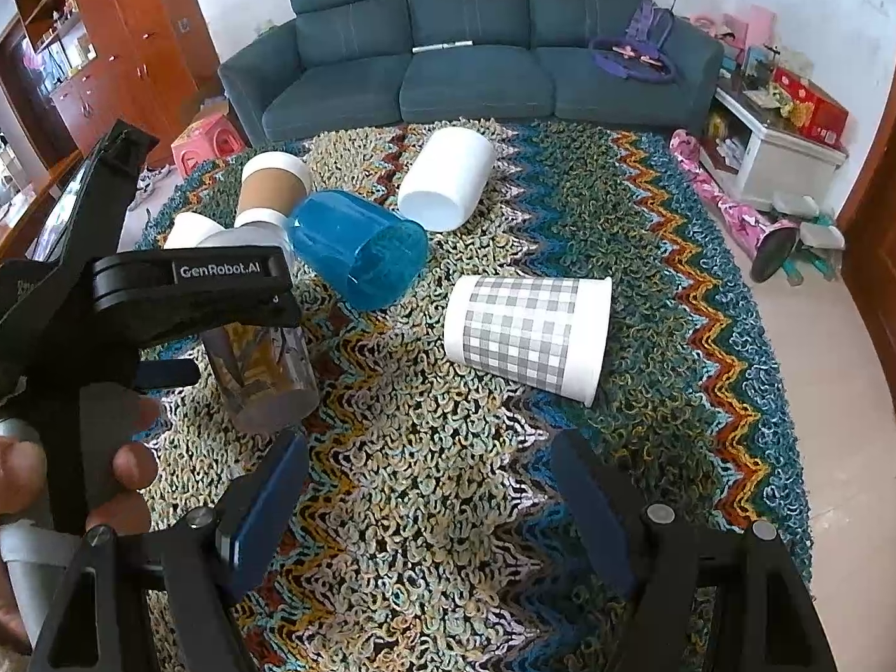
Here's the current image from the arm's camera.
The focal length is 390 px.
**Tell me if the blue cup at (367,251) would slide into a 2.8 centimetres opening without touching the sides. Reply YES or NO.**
NO

